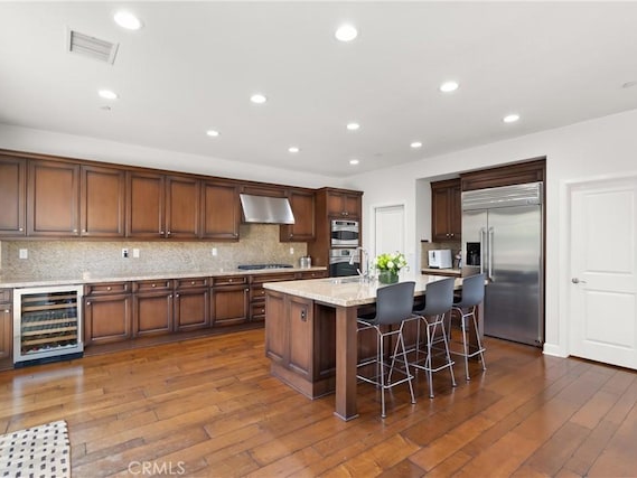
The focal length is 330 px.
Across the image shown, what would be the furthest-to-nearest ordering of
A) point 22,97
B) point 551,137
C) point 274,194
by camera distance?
point 274,194, point 551,137, point 22,97

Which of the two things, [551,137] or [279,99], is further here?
[551,137]

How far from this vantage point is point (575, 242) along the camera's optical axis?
155 inches

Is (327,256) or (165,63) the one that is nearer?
(165,63)

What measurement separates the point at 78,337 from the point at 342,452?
336cm

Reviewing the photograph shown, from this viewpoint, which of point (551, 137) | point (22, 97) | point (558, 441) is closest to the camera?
point (558, 441)

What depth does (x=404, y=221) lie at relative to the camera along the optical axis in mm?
5963

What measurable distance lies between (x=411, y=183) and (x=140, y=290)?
4.55 m

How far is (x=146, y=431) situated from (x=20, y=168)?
11.1ft

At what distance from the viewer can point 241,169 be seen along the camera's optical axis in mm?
5740

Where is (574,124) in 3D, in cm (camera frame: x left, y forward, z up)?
(-299, 388, 133)

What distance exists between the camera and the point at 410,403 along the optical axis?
2.77 meters

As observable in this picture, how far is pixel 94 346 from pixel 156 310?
0.76 metres

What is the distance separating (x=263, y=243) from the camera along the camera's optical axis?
5.97 metres

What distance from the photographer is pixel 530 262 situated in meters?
4.33

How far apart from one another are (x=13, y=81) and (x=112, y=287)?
2.29 m

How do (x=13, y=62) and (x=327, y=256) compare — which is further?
(x=327, y=256)

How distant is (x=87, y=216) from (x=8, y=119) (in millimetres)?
1305

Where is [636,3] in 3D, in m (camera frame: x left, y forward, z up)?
(-1.85, 1.95, 1.37)

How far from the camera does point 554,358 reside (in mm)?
3903

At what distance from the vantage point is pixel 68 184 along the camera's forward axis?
395 centimetres

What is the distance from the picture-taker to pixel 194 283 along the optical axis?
457cm

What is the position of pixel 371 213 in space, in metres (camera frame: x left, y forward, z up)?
(-1.04, 6.53, 0.51)
